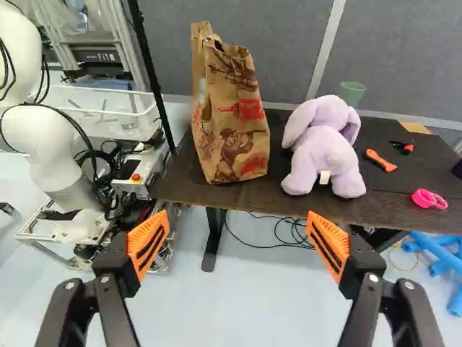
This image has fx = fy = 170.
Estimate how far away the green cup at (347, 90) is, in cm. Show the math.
True size ~ 9.4 cm
Endpoints: (339, 86), (361, 97)
Size in pixels = sqrt((361 - 339)**2 + (97 - 86)**2) = 25 px
Distance = focal length * true size / size in pixels = 170 * 9.4 / 25 = 63.9 cm
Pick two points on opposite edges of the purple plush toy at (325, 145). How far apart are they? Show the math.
True size ~ 20.0 cm
Endpoints: (281, 145), (352, 146)
Size in pixels = sqrt((352 - 281)**2 + (146 - 145)**2) = 71 px
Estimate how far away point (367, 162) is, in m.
0.615
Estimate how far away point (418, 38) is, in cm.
66.5
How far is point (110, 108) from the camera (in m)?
0.791
